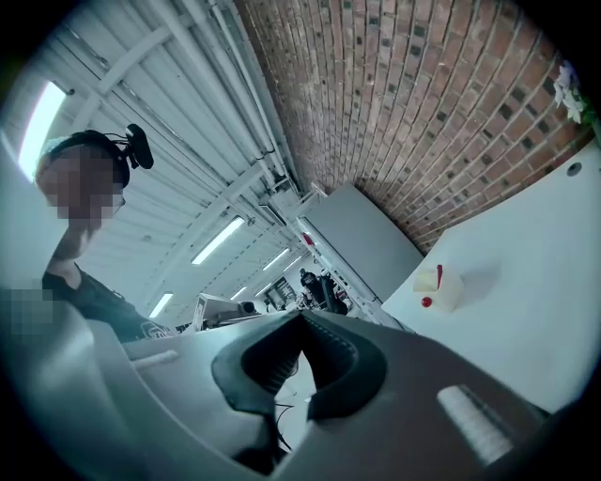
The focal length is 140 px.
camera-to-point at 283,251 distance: 4.36 m
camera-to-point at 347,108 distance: 0.64 m
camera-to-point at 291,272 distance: 4.08 m
